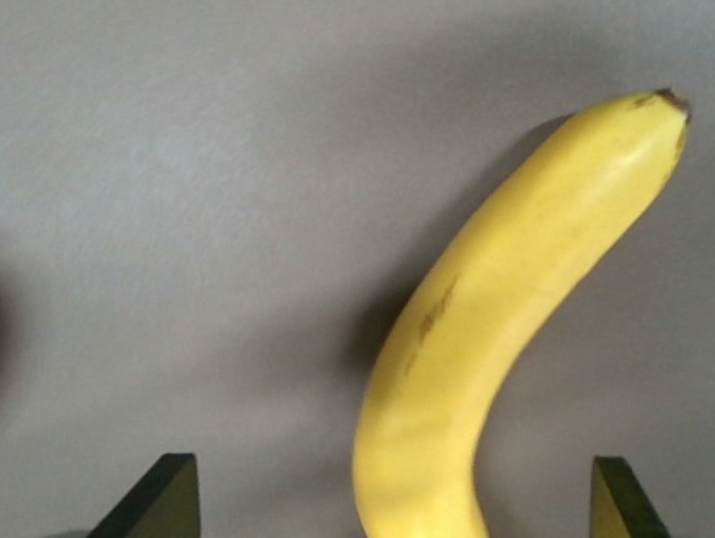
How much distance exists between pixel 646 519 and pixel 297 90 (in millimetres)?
162

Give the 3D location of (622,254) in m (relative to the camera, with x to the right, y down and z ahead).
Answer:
(0.094, -0.005, 0.229)

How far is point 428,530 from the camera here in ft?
0.71

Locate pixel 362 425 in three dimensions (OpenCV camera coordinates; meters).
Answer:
(0.002, 0.049, 0.215)

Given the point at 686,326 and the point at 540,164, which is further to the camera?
the point at 686,326

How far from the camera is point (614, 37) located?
0.21m

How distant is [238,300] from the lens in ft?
0.77

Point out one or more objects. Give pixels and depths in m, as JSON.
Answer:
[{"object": "banana", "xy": [483, 337], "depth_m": 0.197}]

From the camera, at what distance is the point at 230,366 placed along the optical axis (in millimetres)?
240

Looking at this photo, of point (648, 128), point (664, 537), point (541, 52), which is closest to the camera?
point (664, 537)

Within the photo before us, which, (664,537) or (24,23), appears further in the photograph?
(24,23)

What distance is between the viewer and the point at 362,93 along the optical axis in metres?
0.22

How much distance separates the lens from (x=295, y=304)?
0.23 meters

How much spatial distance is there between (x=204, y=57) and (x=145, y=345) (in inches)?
3.88

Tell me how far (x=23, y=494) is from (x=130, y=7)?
0.17 m

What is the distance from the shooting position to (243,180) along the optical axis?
0.23 m

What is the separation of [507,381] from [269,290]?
0.09m

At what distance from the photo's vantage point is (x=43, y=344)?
0.24 meters
